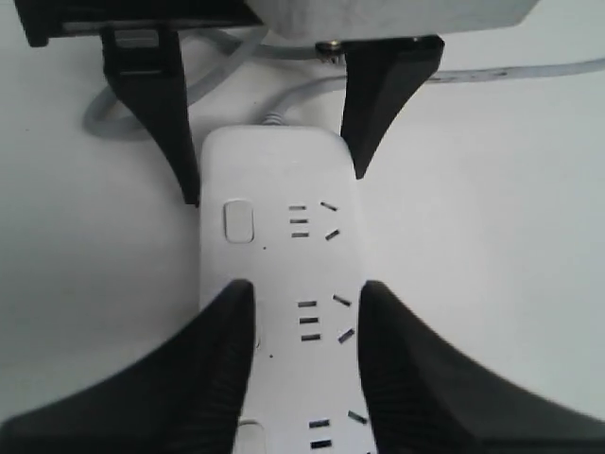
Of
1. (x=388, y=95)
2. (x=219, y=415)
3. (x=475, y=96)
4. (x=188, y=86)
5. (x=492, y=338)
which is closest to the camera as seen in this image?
(x=219, y=415)

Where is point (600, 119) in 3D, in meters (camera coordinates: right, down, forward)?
(0.186, -0.054, 0.293)

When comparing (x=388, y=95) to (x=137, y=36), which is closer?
(x=137, y=36)

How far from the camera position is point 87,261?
202mm

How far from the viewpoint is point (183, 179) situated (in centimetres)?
19.2

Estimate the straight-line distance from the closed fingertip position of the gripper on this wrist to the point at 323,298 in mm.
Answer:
59

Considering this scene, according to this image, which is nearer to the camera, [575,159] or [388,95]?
[388,95]

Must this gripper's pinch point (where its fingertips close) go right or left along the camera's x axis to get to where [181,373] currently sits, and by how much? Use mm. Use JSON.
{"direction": "left", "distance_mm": 20}

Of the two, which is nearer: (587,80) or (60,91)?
(60,91)

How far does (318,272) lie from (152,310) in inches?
2.88

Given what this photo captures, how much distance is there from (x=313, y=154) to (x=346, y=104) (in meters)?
0.027

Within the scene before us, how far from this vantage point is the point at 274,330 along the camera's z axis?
0.556 feet

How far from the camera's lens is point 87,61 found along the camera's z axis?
0.244m

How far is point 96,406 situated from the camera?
0.061 meters

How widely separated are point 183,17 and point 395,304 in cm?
10.3

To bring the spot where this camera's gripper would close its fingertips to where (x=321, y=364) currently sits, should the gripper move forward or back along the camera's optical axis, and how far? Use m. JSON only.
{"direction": "forward", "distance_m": 0.047}

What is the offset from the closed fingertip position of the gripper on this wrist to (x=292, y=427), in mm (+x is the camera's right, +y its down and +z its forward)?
(-4, 40, 37)

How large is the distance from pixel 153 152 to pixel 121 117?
25 mm

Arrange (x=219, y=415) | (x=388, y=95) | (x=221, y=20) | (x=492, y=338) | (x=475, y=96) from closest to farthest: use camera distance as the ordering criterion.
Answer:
(x=219, y=415), (x=221, y=20), (x=388, y=95), (x=492, y=338), (x=475, y=96)

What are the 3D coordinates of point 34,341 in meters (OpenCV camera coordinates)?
(-0.105, 0.053, 0.185)

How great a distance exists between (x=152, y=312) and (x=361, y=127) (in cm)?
11.9

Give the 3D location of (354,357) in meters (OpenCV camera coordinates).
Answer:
(0.019, 0.055, 0.171)

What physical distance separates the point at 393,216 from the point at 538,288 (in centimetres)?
8.0

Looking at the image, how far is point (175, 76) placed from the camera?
0.153 m

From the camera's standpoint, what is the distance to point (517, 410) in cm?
6.2

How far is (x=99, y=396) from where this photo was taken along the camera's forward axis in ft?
0.211

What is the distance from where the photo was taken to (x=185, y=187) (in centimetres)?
19.5
